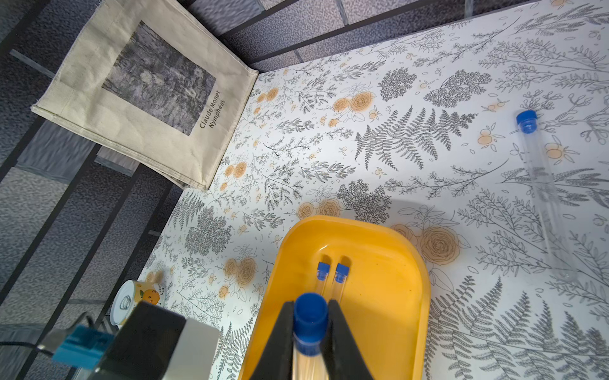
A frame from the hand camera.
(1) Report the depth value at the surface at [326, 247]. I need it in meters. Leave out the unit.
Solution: 0.294
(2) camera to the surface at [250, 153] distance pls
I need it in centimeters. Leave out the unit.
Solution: 49.2
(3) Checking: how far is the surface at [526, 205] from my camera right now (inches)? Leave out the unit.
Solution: 8.3
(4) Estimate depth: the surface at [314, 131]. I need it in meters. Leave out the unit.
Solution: 0.411
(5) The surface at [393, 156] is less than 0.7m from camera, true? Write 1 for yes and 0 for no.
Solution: 1
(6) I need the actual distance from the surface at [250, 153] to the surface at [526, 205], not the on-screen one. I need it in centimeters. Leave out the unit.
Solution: 45.8
